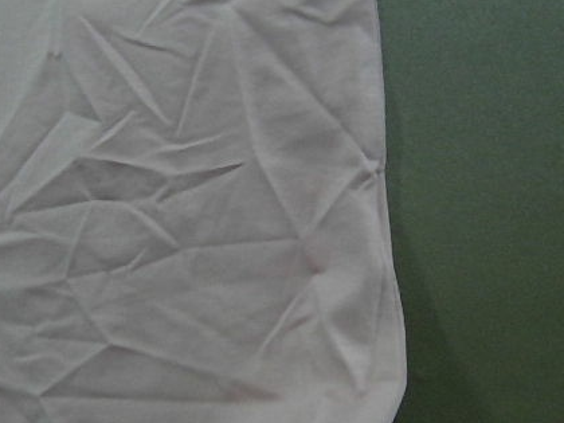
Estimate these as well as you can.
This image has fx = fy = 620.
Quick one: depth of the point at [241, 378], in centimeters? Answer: approx. 20.5 centimeters
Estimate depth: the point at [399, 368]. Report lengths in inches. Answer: approx. 7.5 inches
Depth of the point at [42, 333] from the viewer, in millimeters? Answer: approx. 218 millimeters
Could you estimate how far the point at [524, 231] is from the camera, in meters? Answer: approx. 0.195 meters
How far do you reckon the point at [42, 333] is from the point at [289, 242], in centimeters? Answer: approx. 9.5 centimeters
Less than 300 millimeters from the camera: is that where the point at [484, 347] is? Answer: yes
